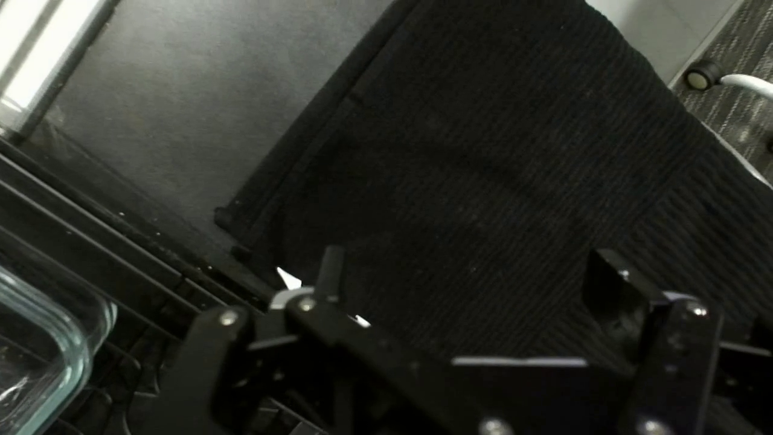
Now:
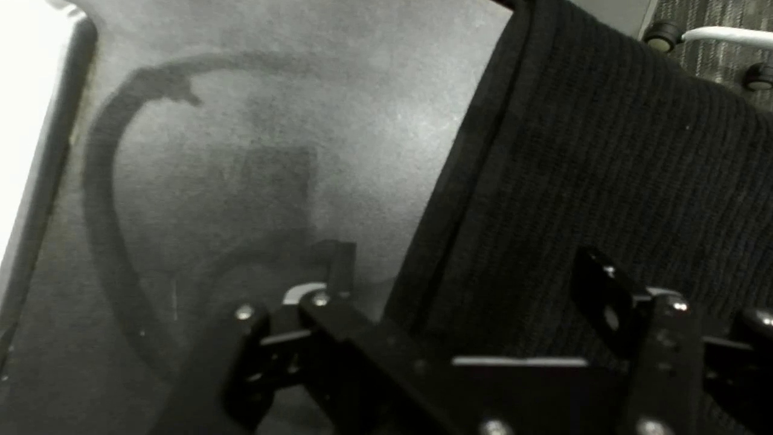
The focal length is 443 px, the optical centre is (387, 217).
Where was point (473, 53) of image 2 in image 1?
out of view
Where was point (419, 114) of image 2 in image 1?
out of view
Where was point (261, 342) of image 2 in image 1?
on the gripper
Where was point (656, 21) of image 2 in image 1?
[703, 58]
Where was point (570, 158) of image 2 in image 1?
[476, 22]
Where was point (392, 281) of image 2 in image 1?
[341, 63]
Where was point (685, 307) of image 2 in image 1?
on the gripper
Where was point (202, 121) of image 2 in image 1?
out of view
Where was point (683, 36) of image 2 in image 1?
[723, 78]
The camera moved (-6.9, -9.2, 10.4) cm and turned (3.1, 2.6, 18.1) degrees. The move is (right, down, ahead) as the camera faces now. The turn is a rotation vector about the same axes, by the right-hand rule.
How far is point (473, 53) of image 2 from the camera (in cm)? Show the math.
Match in image 1: out of view, so can't triangulate
Estimated depth: about 17.5 cm
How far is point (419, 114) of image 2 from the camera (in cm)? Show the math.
Match in image 1: out of view, so can't triangulate
Estimated depth: about 17.2 cm
